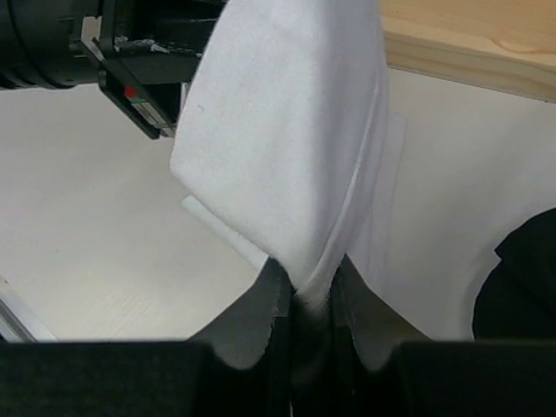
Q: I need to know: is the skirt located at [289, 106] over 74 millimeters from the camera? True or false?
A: true
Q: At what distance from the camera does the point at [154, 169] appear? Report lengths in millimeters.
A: 454
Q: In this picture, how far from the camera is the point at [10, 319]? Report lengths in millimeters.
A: 422
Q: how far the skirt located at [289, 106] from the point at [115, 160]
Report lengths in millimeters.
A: 375
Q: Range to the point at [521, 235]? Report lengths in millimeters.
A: 299
